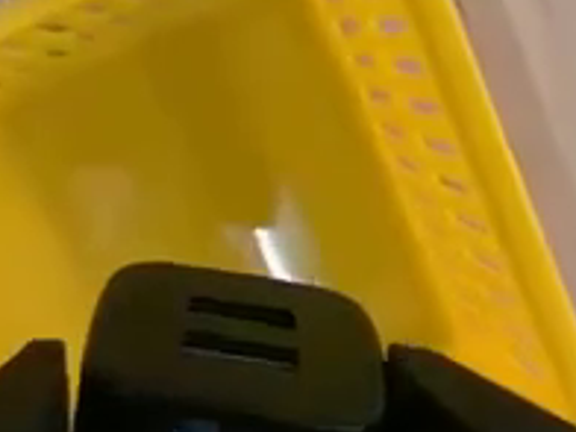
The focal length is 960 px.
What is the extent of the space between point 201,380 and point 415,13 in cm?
7.0

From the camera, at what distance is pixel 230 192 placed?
0.667 feet

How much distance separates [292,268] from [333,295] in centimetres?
10.0

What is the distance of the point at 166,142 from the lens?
20.0 cm

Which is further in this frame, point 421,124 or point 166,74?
point 166,74

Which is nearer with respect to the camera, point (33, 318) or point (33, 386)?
point (33, 386)

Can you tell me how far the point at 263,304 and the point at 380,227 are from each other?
10.5 centimetres

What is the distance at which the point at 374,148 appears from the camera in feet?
0.664

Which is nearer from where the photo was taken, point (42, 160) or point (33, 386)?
point (33, 386)

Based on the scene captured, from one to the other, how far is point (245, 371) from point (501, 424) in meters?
0.024

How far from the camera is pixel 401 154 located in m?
0.193

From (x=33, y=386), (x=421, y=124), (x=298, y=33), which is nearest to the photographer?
(x=33, y=386)

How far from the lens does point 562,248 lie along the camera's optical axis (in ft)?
0.694

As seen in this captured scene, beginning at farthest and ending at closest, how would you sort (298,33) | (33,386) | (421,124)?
1. (298,33)
2. (421,124)
3. (33,386)

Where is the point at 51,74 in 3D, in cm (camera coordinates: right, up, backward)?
(-4.9, 2.9, -19.4)

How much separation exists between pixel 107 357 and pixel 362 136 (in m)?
0.120

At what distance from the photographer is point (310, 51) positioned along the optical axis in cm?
19.7

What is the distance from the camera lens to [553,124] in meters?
0.205

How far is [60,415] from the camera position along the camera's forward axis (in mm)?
90

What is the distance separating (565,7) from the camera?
20.0cm

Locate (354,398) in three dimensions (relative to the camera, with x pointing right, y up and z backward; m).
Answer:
(0.006, -0.017, -0.093)

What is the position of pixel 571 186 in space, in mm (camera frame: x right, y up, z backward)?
(57, 6, -209)

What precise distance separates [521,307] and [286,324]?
2.48 inches
